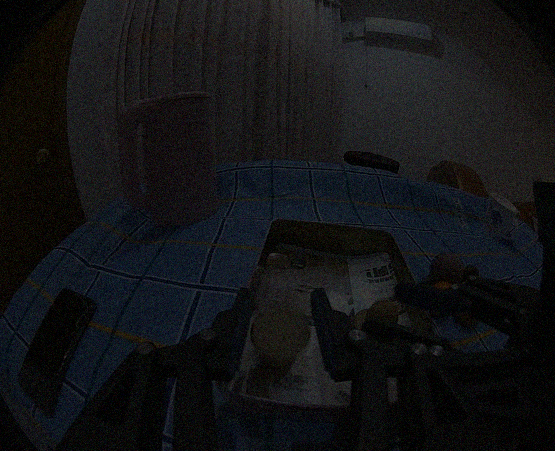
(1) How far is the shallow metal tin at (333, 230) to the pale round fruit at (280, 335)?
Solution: About 16.9 cm.
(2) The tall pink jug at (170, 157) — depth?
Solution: About 27.1 cm.
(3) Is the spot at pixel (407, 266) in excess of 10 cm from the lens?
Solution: Yes.
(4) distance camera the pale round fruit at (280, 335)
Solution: About 10.6 cm.
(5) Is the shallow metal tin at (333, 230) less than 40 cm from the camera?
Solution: Yes.
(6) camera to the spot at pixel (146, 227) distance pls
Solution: About 31.5 cm.
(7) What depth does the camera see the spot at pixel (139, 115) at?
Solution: About 19.9 cm.
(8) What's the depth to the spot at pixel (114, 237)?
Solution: About 25.9 cm.
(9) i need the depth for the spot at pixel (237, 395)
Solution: About 8.9 cm.
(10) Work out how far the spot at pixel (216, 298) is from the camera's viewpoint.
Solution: About 20.1 cm.
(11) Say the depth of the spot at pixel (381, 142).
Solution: About 221.1 cm.
